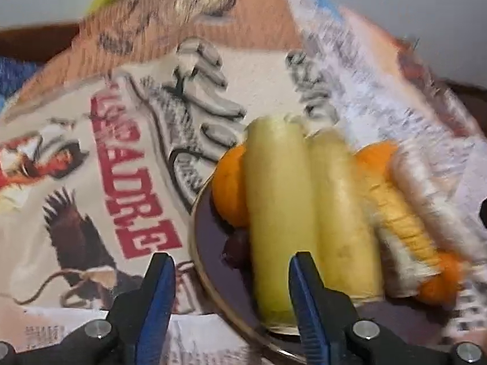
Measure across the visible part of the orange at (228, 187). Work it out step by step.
Actual size ≈ 4.6 cm
Edges: (227, 152), (231, 225)
Size in the image = √((231 − 227)² + (225 − 152)²) = 73 px
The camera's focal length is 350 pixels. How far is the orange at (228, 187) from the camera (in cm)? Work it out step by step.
Distance from the camera = focal length × actual size ÷ size in the image = 350 × 4.6 ÷ 73 = 22.1 cm
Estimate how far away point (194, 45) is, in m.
0.397
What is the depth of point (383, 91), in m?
0.456
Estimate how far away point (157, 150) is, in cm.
27.4
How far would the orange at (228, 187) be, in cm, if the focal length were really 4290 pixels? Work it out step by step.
Distance from the camera = focal length × actual size ÷ size in the image = 4290 × 4.6 ÷ 73 = 270.3 cm
